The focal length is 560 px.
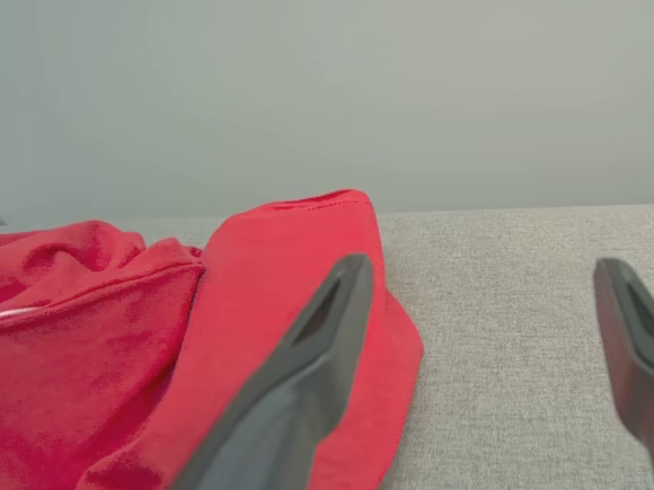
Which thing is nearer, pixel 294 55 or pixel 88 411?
pixel 88 411

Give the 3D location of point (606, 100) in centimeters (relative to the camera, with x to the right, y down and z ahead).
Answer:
(27.9, -14.7, 50.9)

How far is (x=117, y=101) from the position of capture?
2.276ft

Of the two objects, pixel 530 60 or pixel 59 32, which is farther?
pixel 59 32

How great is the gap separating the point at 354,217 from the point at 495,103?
31.6cm

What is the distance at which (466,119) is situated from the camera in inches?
22.37

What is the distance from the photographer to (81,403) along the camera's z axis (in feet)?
0.63

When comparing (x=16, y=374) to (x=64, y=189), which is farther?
(x=64, y=189)

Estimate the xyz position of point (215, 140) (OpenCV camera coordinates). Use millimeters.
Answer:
(-124, -121, 680)

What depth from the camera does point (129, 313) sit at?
8.29 inches

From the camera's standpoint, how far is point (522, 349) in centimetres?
25.1

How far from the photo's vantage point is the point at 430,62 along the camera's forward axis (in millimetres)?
547

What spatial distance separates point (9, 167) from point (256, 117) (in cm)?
35.9

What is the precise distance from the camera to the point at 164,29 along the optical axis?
62.3 cm

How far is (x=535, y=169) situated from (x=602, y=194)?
3.23 inches

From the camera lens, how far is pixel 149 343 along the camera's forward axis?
0.21 meters

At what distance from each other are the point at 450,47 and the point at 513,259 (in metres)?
0.30

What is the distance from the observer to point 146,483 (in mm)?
169

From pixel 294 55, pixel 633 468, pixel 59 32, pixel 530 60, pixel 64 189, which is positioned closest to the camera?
pixel 633 468

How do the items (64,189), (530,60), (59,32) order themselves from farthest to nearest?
1. (64,189)
2. (59,32)
3. (530,60)

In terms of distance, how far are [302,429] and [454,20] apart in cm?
51.6

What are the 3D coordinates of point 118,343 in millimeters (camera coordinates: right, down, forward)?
(-67, 32, 204)

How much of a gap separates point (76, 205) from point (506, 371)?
0.70 meters
